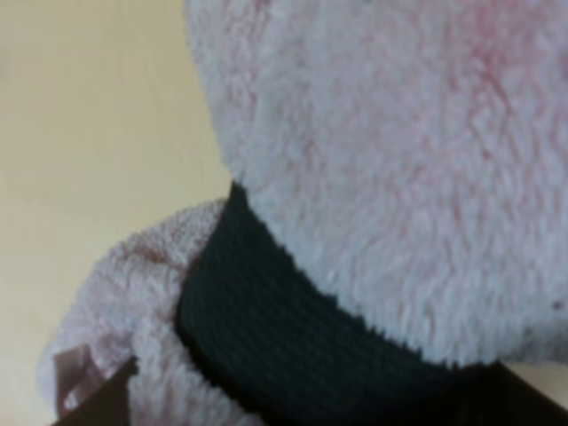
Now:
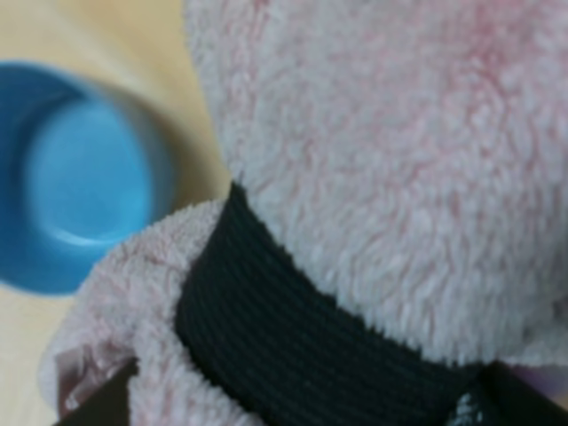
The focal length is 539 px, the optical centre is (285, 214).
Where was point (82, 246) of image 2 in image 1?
out of view
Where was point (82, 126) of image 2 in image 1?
out of view
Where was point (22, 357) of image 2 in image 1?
out of view
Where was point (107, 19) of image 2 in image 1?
out of view
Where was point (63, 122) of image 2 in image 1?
out of view
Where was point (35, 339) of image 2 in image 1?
out of view
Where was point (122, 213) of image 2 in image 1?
out of view
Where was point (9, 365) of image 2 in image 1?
out of view
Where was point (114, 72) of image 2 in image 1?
out of view
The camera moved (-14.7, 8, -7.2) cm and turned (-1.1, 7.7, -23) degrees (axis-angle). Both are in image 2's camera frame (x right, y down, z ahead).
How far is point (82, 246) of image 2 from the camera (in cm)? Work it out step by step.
Same point in image 1: out of view, so can't triangulate
Depth by eye ≈ 30.9 cm
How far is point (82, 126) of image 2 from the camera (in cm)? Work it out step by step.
Same point in image 1: out of view, so can't triangulate
Depth by eye ≈ 29.5 cm
